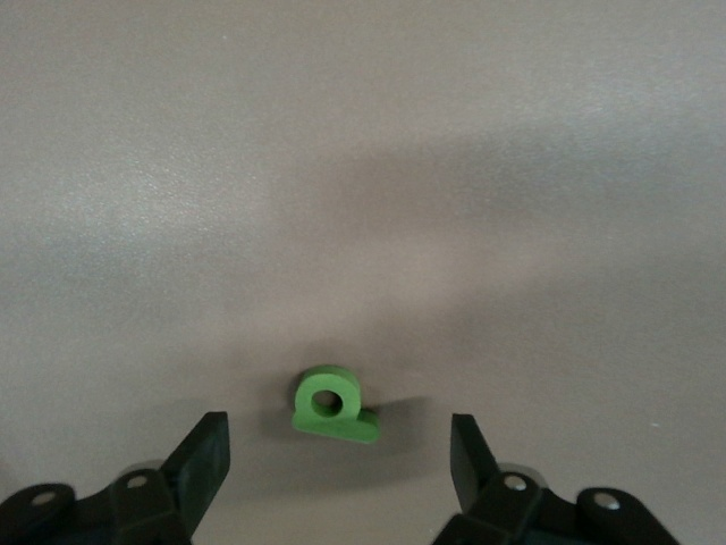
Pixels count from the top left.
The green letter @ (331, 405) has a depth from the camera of 16.6 centimetres.
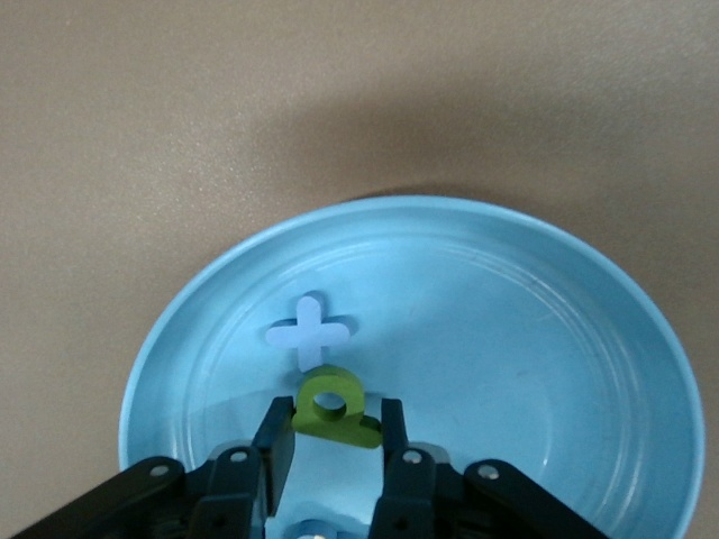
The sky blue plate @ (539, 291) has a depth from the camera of 14.9 centimetres.
